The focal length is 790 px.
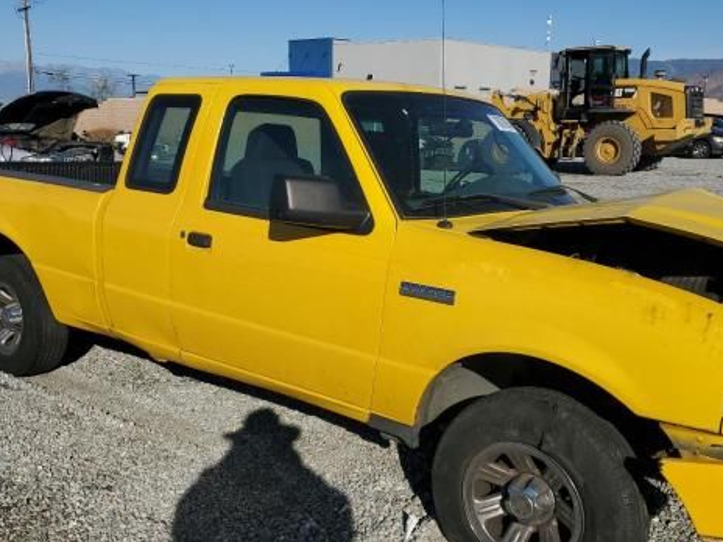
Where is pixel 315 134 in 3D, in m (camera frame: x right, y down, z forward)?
(-0.21, -0.64, 3.72)

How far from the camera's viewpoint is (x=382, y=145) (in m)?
3.56

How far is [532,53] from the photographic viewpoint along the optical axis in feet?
193

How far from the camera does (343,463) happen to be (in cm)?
403

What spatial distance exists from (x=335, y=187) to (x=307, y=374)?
2.93 ft

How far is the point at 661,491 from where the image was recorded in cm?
374

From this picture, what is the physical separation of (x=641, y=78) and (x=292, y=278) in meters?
19.9

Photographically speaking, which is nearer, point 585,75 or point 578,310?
point 578,310

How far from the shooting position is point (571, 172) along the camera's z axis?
21956mm

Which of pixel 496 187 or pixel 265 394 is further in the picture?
pixel 265 394

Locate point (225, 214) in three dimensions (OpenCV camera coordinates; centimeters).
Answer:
(-65, -27, 381)

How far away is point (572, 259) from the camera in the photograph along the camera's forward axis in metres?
2.94

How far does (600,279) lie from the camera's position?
9.07 ft

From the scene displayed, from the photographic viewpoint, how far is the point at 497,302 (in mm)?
2909

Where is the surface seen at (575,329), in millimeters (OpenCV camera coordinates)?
(755, 206, 2741)

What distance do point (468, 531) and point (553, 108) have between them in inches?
769

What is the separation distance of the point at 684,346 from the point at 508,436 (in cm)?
73

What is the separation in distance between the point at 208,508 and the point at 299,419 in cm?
105

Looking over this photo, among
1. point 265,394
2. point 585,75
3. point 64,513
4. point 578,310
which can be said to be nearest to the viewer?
point 578,310

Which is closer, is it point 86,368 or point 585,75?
point 86,368

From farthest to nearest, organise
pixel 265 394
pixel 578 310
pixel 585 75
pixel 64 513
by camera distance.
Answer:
pixel 585 75 → pixel 265 394 → pixel 64 513 → pixel 578 310

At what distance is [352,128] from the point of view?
3.55 m

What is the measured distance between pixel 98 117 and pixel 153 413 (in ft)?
109
